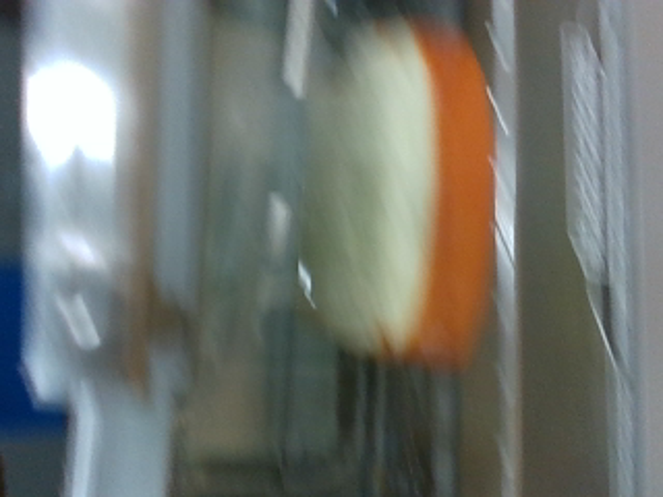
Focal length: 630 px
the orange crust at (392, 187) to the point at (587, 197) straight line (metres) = 0.07
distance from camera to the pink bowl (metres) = no pink bowl in view
